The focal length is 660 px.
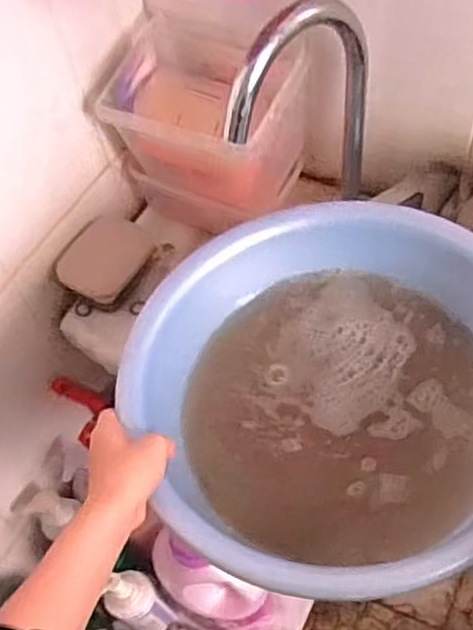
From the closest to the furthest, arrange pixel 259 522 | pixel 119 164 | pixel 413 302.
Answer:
1. pixel 259 522
2. pixel 413 302
3. pixel 119 164

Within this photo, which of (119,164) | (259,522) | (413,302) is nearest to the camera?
(259,522)

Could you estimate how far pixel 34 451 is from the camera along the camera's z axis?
871 millimetres

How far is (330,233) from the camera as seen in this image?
0.69 meters

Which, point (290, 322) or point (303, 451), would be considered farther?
point (290, 322)

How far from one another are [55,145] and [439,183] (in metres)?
0.42

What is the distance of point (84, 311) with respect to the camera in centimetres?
83.9

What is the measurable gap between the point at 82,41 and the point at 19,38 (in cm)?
8.4

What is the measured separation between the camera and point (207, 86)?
88.1 cm

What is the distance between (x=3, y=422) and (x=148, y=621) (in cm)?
31.7

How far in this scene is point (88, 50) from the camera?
0.80m

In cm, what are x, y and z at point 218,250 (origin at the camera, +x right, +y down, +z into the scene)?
(-1.4, -5.6, 66.3)

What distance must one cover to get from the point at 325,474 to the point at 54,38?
1.650 feet

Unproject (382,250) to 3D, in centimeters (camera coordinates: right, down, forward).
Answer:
(15.1, -6.3, 69.2)

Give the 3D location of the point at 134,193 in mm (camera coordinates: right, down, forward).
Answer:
(-121, -142, 901)

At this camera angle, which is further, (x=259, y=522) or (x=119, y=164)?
(x=119, y=164)

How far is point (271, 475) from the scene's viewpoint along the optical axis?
598mm

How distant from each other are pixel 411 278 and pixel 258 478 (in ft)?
0.86

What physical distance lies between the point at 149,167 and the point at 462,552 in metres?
0.59

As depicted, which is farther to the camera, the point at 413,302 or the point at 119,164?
the point at 119,164

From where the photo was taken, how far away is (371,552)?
1.810ft

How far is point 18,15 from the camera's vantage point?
2.323 ft

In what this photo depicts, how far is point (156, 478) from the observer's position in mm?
509
